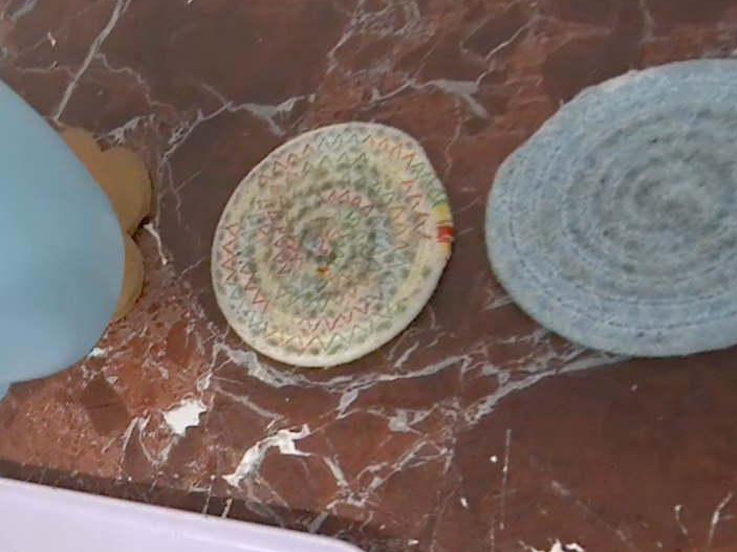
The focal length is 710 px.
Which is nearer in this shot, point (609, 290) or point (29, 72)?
point (609, 290)

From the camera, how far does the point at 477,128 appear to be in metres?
0.350

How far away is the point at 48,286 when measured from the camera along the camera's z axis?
16.6 centimetres

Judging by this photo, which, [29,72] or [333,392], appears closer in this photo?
[333,392]

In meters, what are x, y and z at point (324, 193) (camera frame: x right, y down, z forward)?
(-0.022, -0.034, 0.347)

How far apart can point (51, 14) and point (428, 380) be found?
32.6 centimetres

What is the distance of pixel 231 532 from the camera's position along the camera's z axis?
29.4 cm

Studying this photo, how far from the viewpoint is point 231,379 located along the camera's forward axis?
33.0cm

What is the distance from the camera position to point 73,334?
185 millimetres

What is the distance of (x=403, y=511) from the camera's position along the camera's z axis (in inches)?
11.58

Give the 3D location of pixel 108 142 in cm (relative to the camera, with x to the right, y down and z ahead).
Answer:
(-14.4, -7.3, 39.9)

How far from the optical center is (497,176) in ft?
1.090

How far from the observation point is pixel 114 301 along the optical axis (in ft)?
0.660

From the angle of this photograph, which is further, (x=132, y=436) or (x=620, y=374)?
(x=132, y=436)

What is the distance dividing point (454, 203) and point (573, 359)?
0.078m

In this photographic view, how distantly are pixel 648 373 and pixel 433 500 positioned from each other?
0.082 metres

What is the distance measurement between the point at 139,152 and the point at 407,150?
0.143 metres

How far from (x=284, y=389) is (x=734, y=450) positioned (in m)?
0.154

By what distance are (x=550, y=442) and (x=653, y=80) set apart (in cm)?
13.3

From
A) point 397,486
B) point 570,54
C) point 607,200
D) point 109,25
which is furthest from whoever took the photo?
point 109,25

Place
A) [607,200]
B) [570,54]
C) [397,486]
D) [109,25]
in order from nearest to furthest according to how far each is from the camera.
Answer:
[397,486] → [607,200] → [570,54] → [109,25]

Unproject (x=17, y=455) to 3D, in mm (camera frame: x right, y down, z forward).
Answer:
(-181, 86, 339)

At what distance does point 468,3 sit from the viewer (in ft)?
1.226
